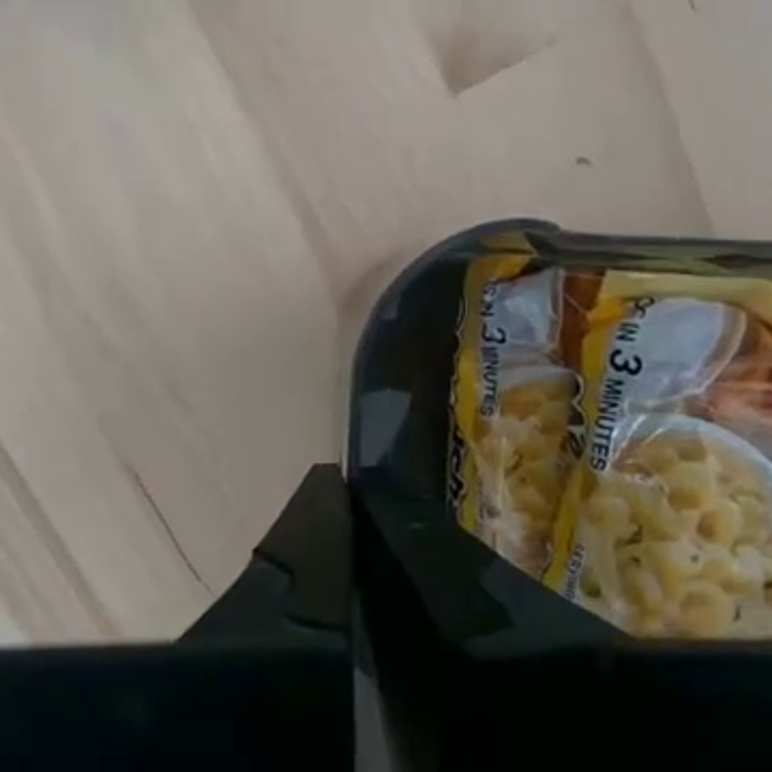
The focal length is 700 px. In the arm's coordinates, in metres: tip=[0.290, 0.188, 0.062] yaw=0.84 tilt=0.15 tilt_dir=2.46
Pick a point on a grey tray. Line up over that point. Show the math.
Grey tray: pixel (414, 408)
Going straight down, the gripper lands at: (341, 401)
Gap right in the picture ≈ 0.018 m
Gap up in the picture ≈ 0.000 m
Picture right, in the arm's axes = (cos(yaw), sin(yaw)) = (cos(0.84), sin(0.84)) = (0.667, 0.745)
Picture up, in the arm's axes = (-sin(yaw), cos(yaw)) = (-0.745, 0.667)
Move = gap right × picture right + gap up × picture up = 0.018 × (0.667, 0.745) + 0.000 × (-0.745, 0.667) = (0.012, 0.013) m
Target = tip + move = (0.290, 0.188) + (0.012, 0.013) = (0.302, 0.201) m
Distance to move = √(0.012² + 0.013²) = 0.018 m
Lined up already (within 0.02 m)? 0.018 < 0.02, so yes
